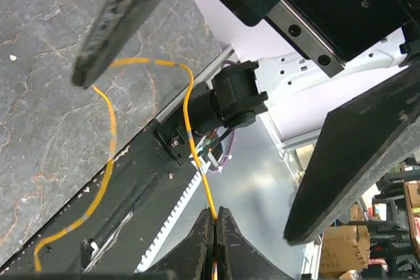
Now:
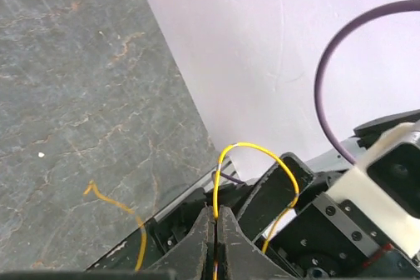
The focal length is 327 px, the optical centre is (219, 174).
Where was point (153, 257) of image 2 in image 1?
[160, 161]
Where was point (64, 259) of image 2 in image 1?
[66, 170]
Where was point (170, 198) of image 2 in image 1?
[170, 96]
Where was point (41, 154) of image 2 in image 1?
[12, 57]
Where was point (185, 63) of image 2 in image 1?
out of view
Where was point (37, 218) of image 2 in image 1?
[27, 130]
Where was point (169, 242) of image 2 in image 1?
[175, 143]
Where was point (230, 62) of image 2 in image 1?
out of view
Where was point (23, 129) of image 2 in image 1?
out of view
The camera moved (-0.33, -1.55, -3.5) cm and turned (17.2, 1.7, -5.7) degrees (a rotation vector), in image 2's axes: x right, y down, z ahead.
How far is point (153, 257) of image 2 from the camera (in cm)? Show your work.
In image 1: (160, 161)
Lens distortion: small
Corrected for the turn = (160, 161) rotated by (-17.2, -1.7, 5.7) degrees = (144, 255)
Disparity in x = 144 − 153 = -9 px, too small to triangulate
Estimated depth ≈ 50.8 cm
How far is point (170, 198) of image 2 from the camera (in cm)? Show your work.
In image 1: (170, 96)
Lens distortion: small
Corrected for the turn = (170, 96) rotated by (-17.2, -1.7, 5.7) degrees = (164, 191)
Disparity in y = 191 − 198 = -7 px, too small to triangulate
Estimated depth ≈ 59.5 cm
